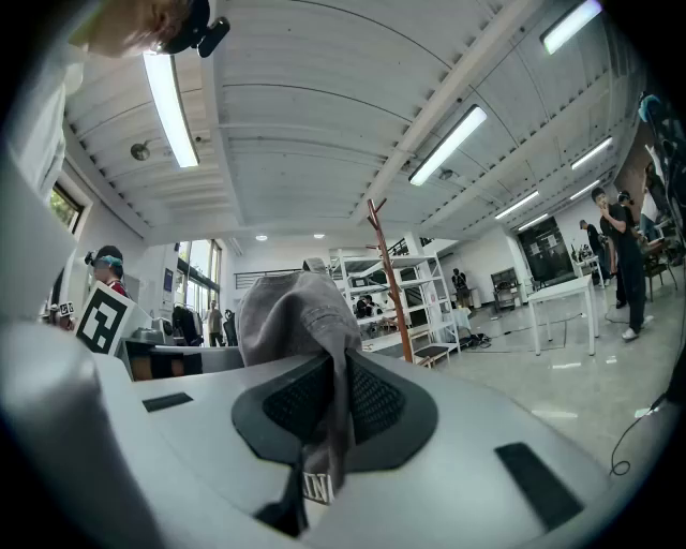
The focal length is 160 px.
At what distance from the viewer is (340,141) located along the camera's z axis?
152.6cm

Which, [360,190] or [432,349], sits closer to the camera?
[432,349]

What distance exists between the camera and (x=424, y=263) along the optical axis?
3298mm

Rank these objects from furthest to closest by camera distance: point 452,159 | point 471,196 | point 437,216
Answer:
point 437,216 > point 471,196 > point 452,159

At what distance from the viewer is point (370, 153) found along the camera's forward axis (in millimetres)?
1754

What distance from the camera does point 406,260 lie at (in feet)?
9.044

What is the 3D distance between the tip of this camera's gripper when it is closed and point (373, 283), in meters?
2.295

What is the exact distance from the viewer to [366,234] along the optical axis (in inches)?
134.21

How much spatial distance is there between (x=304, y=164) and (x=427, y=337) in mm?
3897

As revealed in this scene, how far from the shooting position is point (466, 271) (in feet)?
16.351

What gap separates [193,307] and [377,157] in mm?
5825

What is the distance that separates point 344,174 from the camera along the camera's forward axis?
2.027 metres

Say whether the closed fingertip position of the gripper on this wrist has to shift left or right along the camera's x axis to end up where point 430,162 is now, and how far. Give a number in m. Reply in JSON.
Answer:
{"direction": "right", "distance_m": 1.022}

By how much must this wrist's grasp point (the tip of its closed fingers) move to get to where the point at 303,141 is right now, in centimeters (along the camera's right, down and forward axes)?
(-40.6, -147.5, 134.4)

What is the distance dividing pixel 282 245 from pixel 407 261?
5.127m

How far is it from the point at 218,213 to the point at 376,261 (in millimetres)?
2692

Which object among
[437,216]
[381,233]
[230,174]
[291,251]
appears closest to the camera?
[381,233]

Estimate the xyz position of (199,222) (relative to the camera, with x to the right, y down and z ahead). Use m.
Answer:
(-2.311, -0.814, 2.080)

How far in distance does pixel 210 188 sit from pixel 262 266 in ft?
15.060

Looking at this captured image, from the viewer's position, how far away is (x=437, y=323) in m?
2.828

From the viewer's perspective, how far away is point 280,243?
630.9 cm

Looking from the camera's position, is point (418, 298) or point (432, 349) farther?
point (418, 298)

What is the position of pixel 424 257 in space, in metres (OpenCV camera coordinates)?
(1.540, -0.273, 2.824)

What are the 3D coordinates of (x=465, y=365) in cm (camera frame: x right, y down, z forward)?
(186.0, 139.5, 189.9)

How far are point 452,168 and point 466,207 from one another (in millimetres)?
1544

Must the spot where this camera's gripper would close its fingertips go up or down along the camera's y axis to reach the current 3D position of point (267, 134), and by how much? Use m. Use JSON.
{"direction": "up", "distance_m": 1.465}
